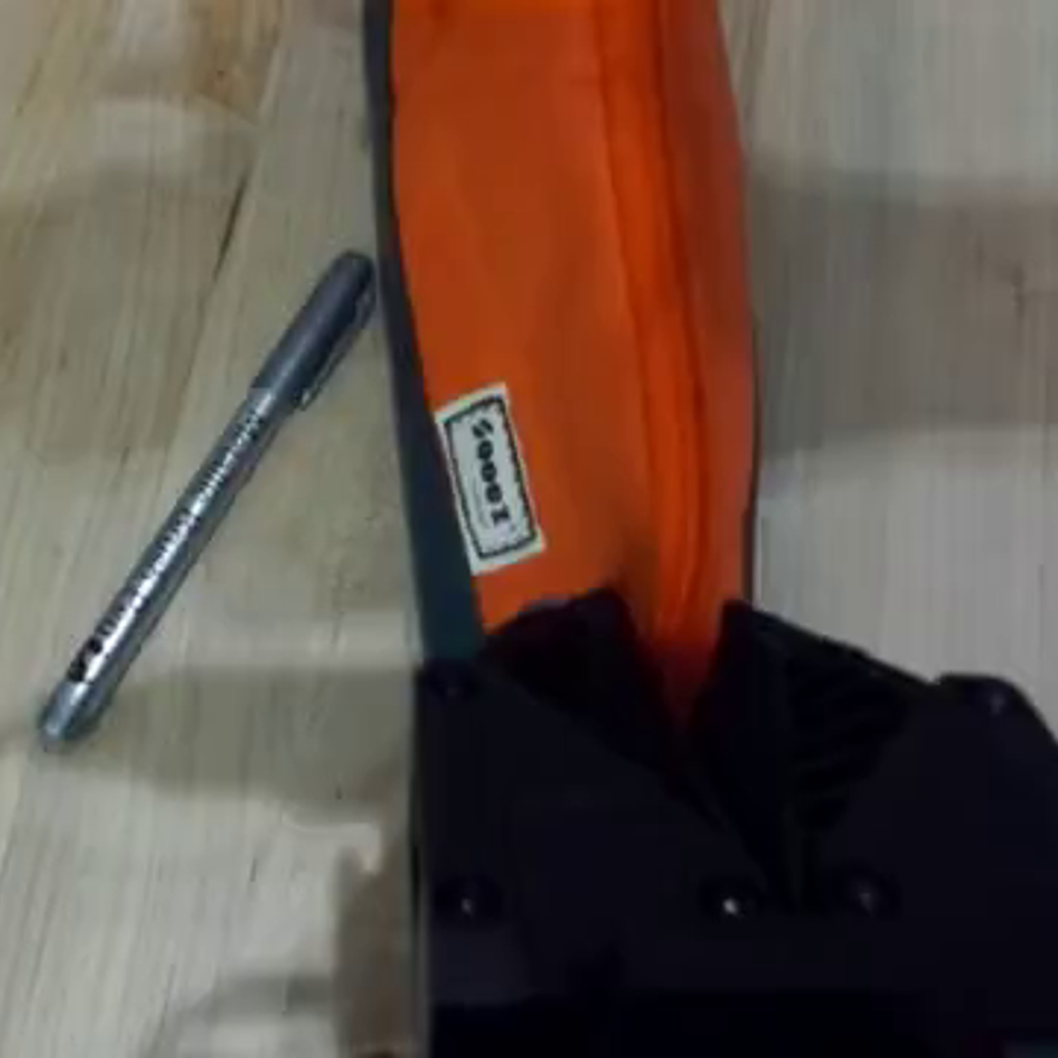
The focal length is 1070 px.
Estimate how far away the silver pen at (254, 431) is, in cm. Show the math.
Real span: about 14.6 cm
Edge pixels: (45, 746), (370, 259)
Apparent span = sqrt((370 - 45)^2 + (746 - 259)^2) = 585 px
Distance from the camera = focal length * real span / apparent span = 1070 * 14.6 / 585 = 26.7 cm
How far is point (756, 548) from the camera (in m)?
0.264
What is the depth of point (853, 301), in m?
0.284
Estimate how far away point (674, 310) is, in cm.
18.3
